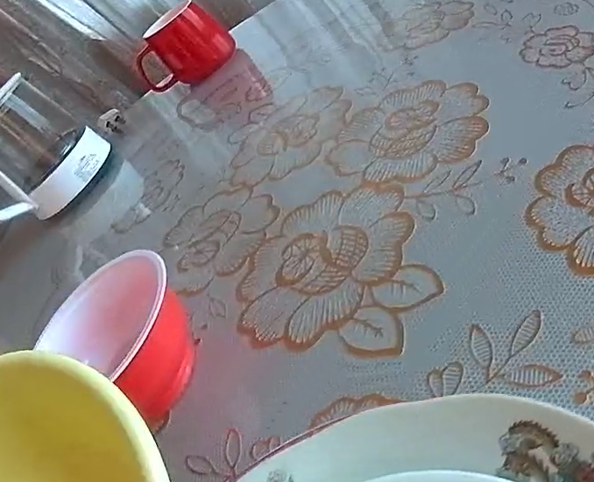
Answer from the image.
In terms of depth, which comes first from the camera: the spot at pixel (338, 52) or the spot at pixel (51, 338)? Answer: the spot at pixel (51, 338)
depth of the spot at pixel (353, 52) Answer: 462 mm
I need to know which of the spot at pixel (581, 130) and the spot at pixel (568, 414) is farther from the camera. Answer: the spot at pixel (581, 130)
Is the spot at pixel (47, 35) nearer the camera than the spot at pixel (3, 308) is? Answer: no
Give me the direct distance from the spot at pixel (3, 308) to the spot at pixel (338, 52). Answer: 454 mm
